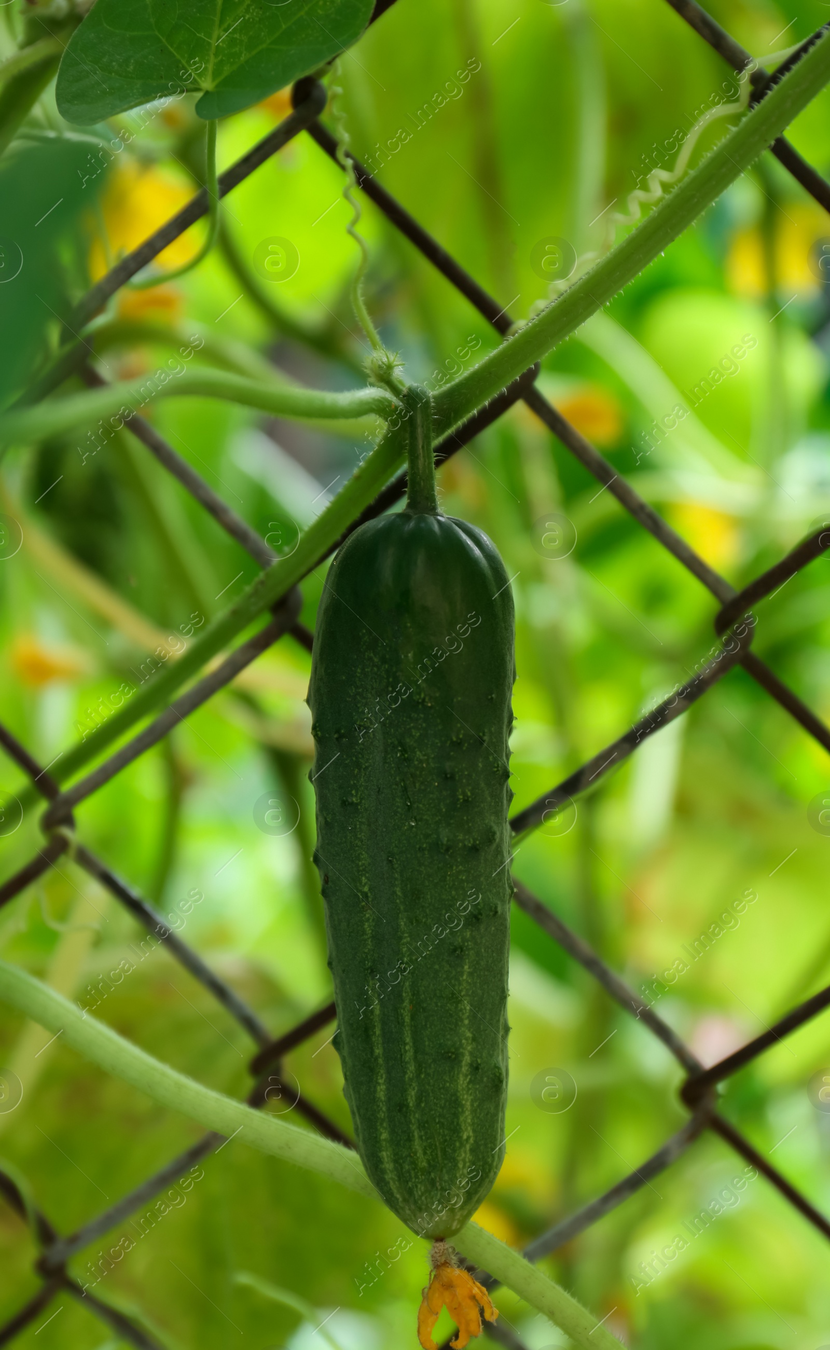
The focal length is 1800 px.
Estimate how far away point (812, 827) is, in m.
0.50
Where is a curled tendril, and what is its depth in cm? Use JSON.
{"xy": [379, 354], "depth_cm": 29.1}
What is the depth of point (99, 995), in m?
0.43
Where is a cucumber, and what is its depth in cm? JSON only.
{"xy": [416, 839], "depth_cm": 27.4}
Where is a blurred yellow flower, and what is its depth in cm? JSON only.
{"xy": [142, 215], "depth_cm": 49.1}
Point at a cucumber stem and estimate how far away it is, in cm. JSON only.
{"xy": [420, 451], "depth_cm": 28.1}
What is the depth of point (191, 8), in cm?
27.6
